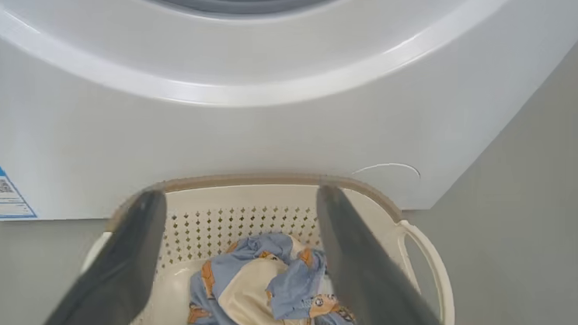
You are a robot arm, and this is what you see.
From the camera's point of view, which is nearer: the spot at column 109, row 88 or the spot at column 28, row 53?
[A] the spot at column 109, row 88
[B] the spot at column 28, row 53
B
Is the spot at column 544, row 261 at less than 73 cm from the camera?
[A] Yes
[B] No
A
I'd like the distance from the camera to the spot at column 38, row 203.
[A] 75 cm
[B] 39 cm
B
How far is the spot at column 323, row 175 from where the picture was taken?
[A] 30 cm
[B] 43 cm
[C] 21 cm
B
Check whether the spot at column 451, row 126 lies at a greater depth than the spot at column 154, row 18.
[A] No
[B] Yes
B
